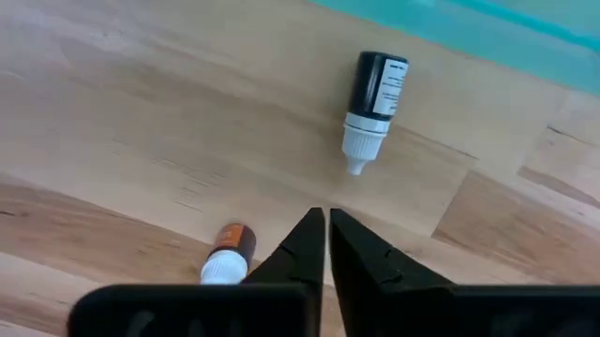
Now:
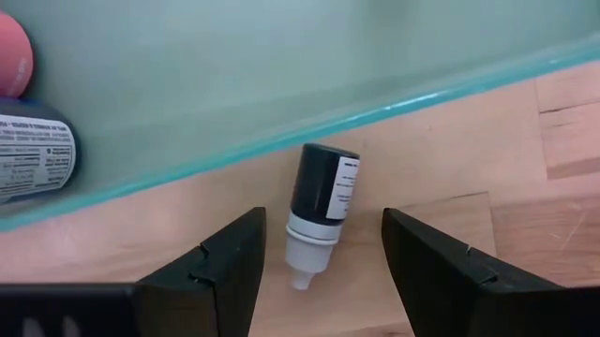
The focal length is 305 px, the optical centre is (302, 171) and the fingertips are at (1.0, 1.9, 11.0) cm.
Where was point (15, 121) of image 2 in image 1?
out of view
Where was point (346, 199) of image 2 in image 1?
[392, 98]
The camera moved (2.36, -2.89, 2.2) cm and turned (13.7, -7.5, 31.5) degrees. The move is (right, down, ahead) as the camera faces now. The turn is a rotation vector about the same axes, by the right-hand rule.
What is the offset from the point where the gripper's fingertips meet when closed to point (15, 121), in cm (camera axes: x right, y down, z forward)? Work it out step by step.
In image 1: out of view, so can't triangulate
Depth ≈ 9.0 cm
Right of the camera = (x - centre x) * depth / focal length = (15 - 302) * 9.0 / 305 = -8.5 cm
Down from the camera = (y - centre y) * depth / focal length = (121 - 171) * 9.0 / 305 = -1.5 cm
From the fingertips = (right, down, depth) - fingertips = (-8.5, -1.5, 9.0) - (1.0, 1.9, 11.0) = (-9.5, -3.4, -2.0) cm
Between the fingers? no
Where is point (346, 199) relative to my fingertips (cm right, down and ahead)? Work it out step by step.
In image 1: (392, 98)
Lens distortion: small
Without the rotation = (392, 98) rotated by (-13.7, 7.5, -31.5) degrees = (398, 121)
Parallax in y = 121 - 199 = -78 px
Pixels from centre = 121 - 171 = -50 px
Depth = (focal length * move down - pixels from centre * move ahead) / parallax = (305 * (-2.89) - (-50) * 2.2) / (-78) = (-881.45 - (-110)) / (-78) = -771.45 / (-78) = 9.9 cm
Right of the camera = (x - centre x) * depth / focal length = (346 - 302) * 9.9 / 305 = 1.4 cm
Down from the camera = (y - centre y) * depth / focal length = (199 - 171) * 9.9 / 305 = 0.9 cm
From the fingertips = (right, down, depth) - fingertips = (1.4, 0.9, 9.9) - (1.0, 1.9, 11.0) = (0.4, -1.0, -1.1) cm
Between the fingers? maybe
